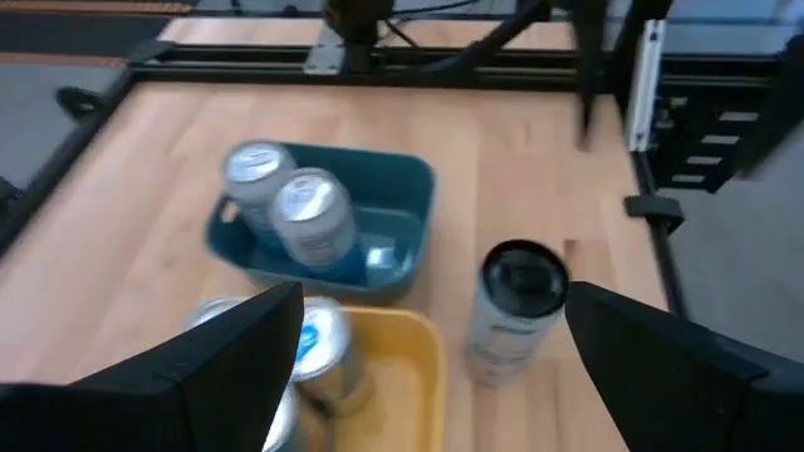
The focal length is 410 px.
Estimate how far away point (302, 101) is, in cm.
59.8
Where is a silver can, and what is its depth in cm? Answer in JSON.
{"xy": [258, 163], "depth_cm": 35.8}
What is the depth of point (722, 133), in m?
0.584
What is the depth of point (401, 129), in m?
0.550
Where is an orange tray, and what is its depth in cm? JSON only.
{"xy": [397, 425], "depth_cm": 34.1}
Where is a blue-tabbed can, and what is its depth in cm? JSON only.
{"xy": [310, 209], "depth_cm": 32.5}
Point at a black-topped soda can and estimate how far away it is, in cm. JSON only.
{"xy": [523, 280], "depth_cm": 24.6}
